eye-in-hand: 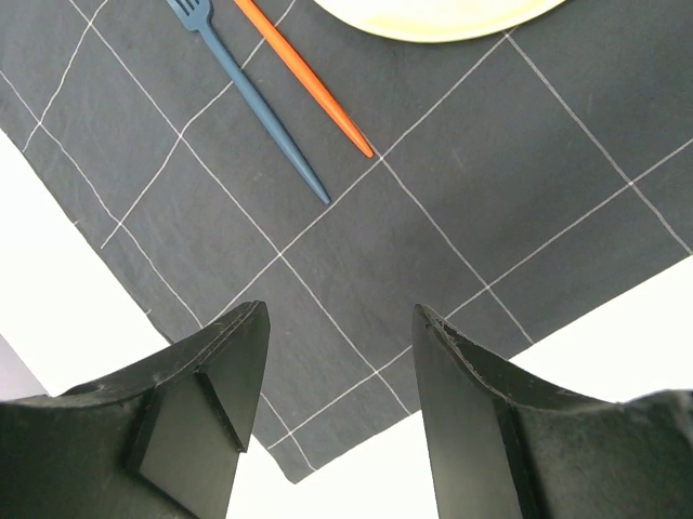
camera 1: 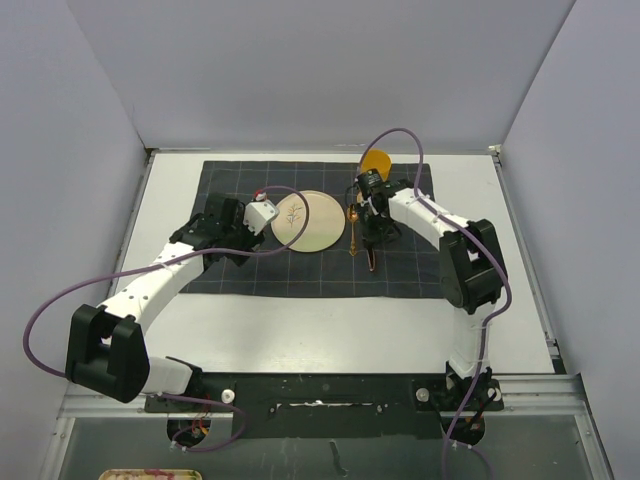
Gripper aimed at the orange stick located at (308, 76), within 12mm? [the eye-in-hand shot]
no
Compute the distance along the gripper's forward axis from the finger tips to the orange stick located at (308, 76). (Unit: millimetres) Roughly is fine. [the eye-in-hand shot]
150mm
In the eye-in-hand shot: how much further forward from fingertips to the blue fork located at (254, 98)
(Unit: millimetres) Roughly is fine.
151mm
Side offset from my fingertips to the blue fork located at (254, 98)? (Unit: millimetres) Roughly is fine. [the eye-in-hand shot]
54mm left
